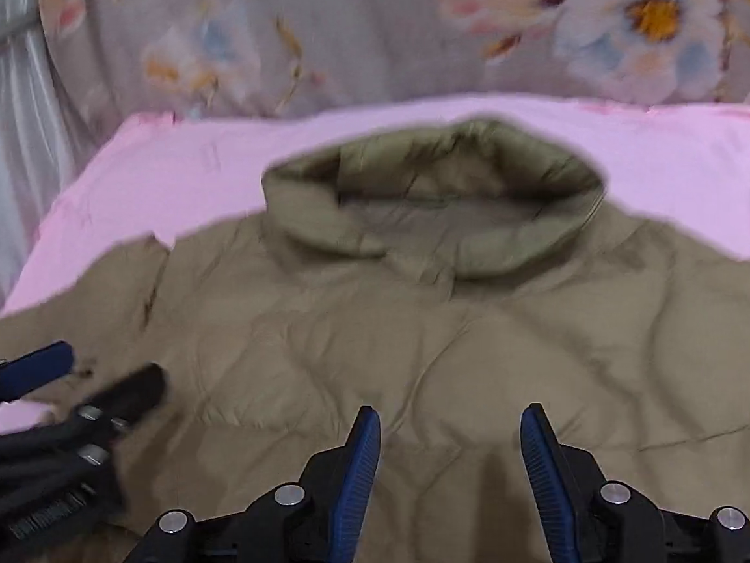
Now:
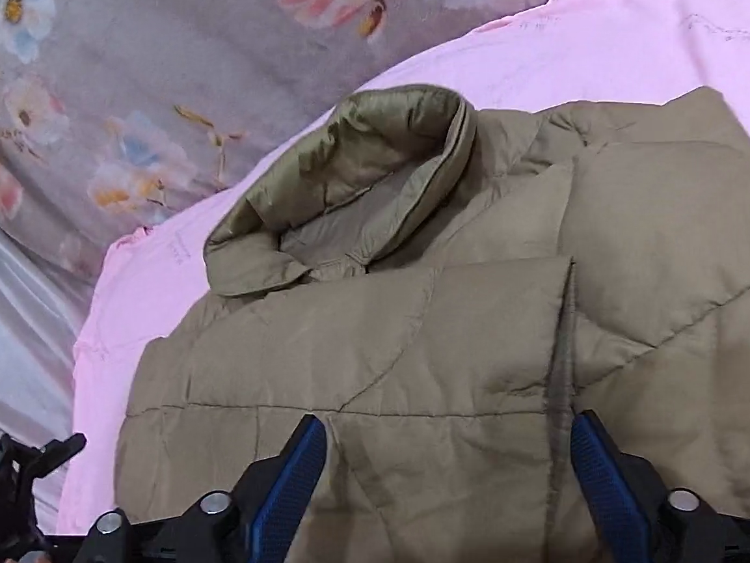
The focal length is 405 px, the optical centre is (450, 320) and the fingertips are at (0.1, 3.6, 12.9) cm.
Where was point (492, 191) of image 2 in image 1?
[584, 263]
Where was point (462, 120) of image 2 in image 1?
[599, 200]
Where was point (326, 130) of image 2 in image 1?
[450, 134]
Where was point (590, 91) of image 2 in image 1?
[673, 214]
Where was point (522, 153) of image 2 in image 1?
[617, 243]
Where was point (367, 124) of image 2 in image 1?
[494, 151]
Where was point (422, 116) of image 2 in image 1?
[560, 176]
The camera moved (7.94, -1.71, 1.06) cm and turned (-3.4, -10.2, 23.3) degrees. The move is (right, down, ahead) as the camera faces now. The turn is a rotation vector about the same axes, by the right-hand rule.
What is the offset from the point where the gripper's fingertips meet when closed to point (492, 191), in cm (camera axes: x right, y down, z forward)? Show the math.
In image 1: (584, 263)
Lens distortion: small
Corrected for the turn = (584, 263) rotated by (3.4, 10.2, -23.3) degrees = (628, 166)
Shift in x = 628 - 492 = 136 px
Pixels from centre = 628 - 450 = 178 px
Depth = (focal length * move right - pixels from centre * move ahead) / shift = (405 * 7.94 - 178 * 1.06) / 136 = (3215.7 - 188.68) / 136 = 3027.02 / 136 = 22.3 cm
Right of the camera ≈ 2.4 cm
Down from the camera ≈ -7.4 cm
Offset = (right, down, depth) - fingertips = (2.4, -7.4, 22.3) - (0.1, 3.6, 12.9) = (2.3, -11.0, 9.4) cm
Between the fingers? no
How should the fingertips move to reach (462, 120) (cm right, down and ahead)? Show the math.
In image 1: (599, 200)
Lens distortion: noticeable, but triangulation still works here
Corrected for the turn = (599, 200) rotated by (3.4, 10.2, -23.3) degrees = (617, 94)
Shift in x = 617 - 462 = 155 px
Pixels from centre = 617 - 450 = 167 px
Depth = (focal length * move right - pixels from centre * move ahead) / shift = (405 * 7.94 - 167 * 1.06) / 155 = (3215.7 - 177.02) / 155 = 3038.68 / 155 = 19.6 cm
Right of the camera ≈ 0.6 cm
Down from the camera ≈ -10.6 cm
Offset = (right, down, depth) - fingertips = (0.6, -10.6, 19.6) - (0.1, 3.6, 12.9) = (0.5, -14.2, 6.7) cm
Between the fingers? no
